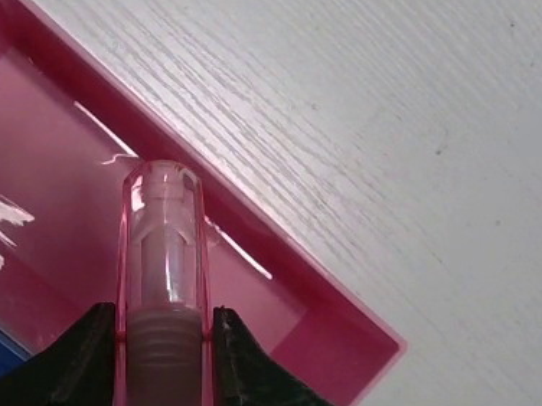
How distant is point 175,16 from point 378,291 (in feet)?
0.470

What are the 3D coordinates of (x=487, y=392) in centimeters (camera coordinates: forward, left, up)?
(27.4, -10.1, -8.9)

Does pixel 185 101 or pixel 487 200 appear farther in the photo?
pixel 487 200

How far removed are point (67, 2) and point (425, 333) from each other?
0.206 m

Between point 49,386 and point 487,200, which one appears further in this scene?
point 487,200

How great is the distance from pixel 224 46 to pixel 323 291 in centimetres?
10.4

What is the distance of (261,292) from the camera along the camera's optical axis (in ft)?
0.783

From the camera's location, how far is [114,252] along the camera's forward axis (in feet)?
0.729

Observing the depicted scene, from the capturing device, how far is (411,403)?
26.4 centimetres

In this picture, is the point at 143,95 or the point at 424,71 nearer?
the point at 143,95

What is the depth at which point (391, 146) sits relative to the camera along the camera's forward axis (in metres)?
0.252

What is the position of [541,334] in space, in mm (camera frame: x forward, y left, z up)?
(279, -125, -62)

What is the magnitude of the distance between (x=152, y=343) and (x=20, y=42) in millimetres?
135

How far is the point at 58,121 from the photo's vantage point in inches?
8.40

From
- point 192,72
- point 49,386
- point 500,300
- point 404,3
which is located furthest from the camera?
point 500,300

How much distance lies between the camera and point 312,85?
0.791 feet

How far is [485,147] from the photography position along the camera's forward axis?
264mm

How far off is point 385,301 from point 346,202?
0.048m

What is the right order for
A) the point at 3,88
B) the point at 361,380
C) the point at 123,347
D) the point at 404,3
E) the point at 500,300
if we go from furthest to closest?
the point at 500,300, the point at 404,3, the point at 3,88, the point at 361,380, the point at 123,347

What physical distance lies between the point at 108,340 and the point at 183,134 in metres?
0.121

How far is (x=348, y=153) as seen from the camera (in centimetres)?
24.7

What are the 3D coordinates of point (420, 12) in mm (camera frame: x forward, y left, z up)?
(252, -60, 78)

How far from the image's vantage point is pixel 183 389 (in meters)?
0.130
